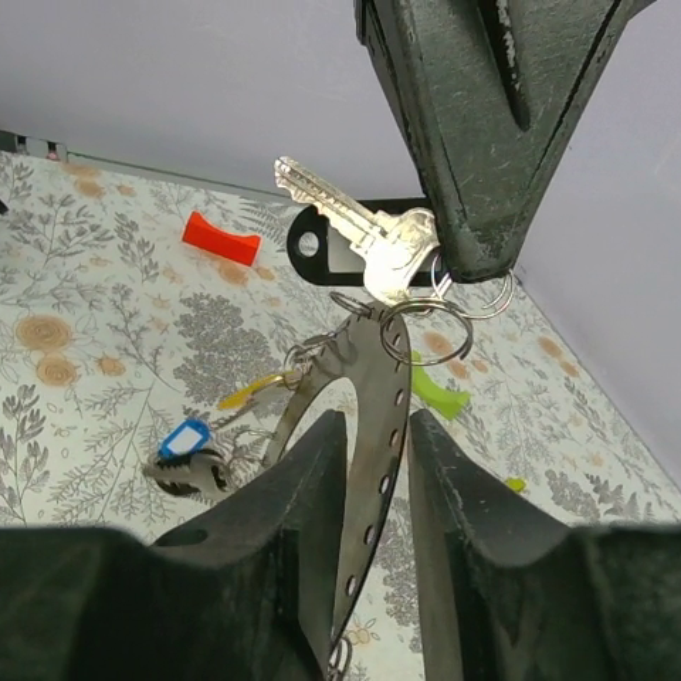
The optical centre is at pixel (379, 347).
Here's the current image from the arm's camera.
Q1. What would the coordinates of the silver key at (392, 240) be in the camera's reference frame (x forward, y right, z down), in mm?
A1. (148, 3, -26)

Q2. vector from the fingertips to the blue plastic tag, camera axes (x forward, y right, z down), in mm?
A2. (297, -141, 51)

